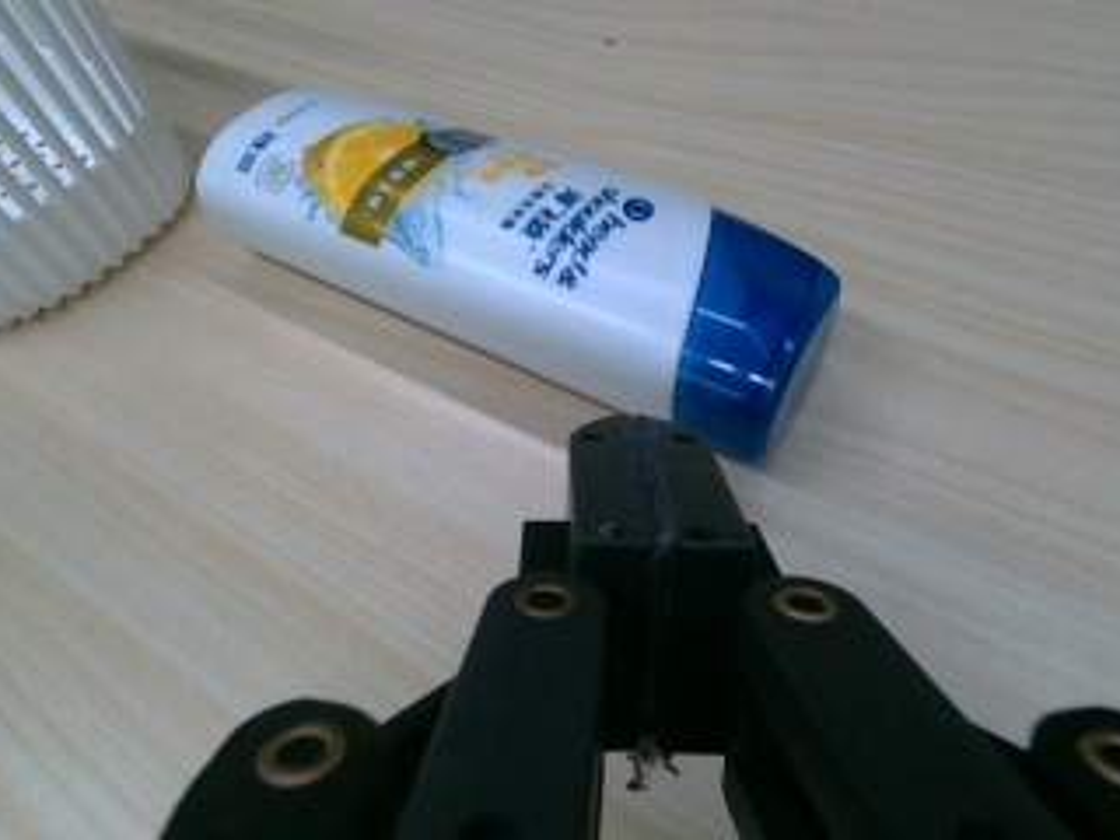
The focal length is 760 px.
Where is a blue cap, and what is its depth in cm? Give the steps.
Location: (771, 288)
Edge pixels: (731, 451), (779, 240)
Span in the image = sqrt((779 - 731)^2 + (451 - 240)^2) = 216 px
True span ≈ 4.5 cm
Depth = focal length * true span / span in the image = 760 * 4.5 / 216 = 15.8 cm
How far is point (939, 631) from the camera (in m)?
0.14
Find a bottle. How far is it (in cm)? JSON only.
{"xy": [575, 267], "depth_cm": 16.0}
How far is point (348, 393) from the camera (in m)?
0.20
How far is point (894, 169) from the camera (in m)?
0.21
